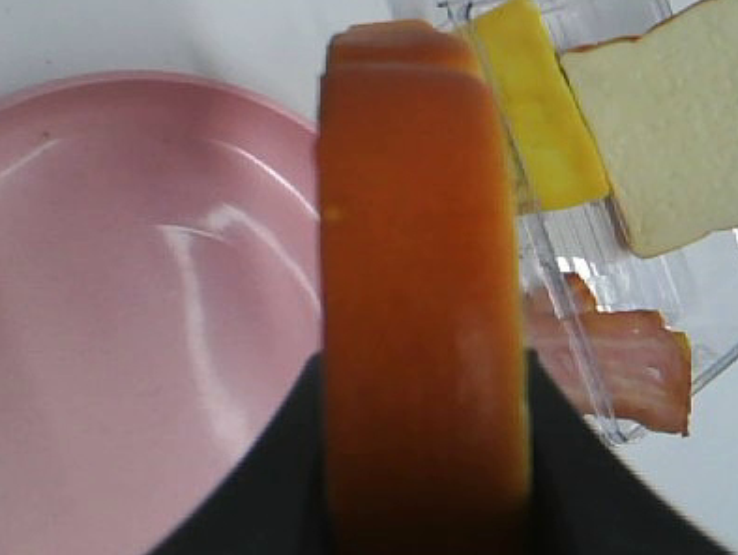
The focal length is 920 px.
1. State how much farther from the camera the surface at (165, 104) is than the surface at (439, 345). No need to be exact. Use a full sentence.
The depth of the surface at (165, 104) exceeds that of the surface at (439, 345) by 222 mm.
2. I'd like the distance from the camera to the surface at (175, 267). No need to be exact. Use a full sentence.
The camera sees the surface at (175, 267) at a depth of 318 mm.
3. Could you check if the surface at (180, 327) is closer to the camera than 200 mm?
nope
4. From the camera's point of view, which is nearer: the surface at (353, 330) or the surface at (203, 383)? Use a full sentence.
Of the surface at (353, 330) and the surface at (203, 383), the shallower in depth is the surface at (353, 330).
5. Estimate depth: the surface at (334, 387). No need to be exact. Use a full sentence.
Judging by eye, the surface at (334, 387) is 82 mm from the camera.
6. dist the surface at (203, 383) to the surface at (180, 327)? No need to be exact. Use a full sentence.
The direct distance between the surface at (203, 383) and the surface at (180, 327) works out to 20 mm.
